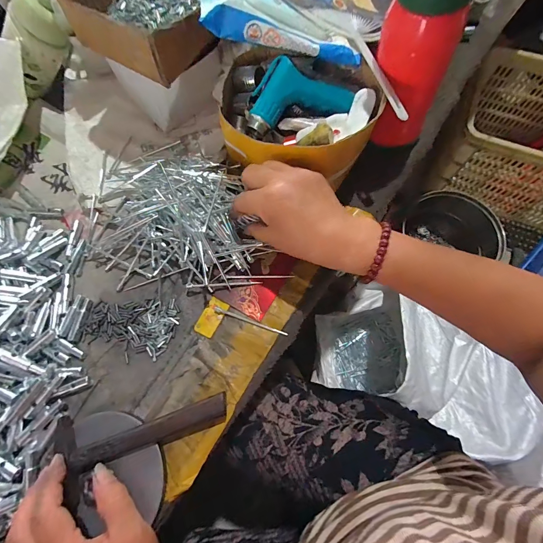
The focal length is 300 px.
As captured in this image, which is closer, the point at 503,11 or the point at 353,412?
the point at 353,412

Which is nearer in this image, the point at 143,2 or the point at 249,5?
the point at 249,5

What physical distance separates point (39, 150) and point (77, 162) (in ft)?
0.248

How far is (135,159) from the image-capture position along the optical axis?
1.461 feet

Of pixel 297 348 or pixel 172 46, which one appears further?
pixel 297 348

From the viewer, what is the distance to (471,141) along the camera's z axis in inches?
34.12

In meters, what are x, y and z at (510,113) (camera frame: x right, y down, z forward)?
(0.940, -0.624, 1.186)

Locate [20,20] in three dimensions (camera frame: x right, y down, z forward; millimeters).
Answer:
(-328, -328, 392)

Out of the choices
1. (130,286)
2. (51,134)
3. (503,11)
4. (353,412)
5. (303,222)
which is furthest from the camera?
(503,11)

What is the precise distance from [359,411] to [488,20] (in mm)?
682

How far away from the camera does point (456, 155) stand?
0.943m

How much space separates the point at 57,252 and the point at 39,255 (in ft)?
0.062

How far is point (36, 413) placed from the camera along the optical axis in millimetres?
321

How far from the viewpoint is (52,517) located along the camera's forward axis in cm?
24.4

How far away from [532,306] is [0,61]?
70.3 cm

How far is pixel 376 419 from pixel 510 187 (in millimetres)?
972

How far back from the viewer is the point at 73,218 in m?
0.417

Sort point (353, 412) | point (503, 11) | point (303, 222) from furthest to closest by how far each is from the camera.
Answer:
point (503, 11)
point (353, 412)
point (303, 222)

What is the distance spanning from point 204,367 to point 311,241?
180 millimetres

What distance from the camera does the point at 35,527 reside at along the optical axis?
0.242m

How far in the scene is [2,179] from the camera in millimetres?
440

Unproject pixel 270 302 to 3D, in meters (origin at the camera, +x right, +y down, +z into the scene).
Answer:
(-0.001, 0.037, 0.352)

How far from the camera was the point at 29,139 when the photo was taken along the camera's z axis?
1.509 ft
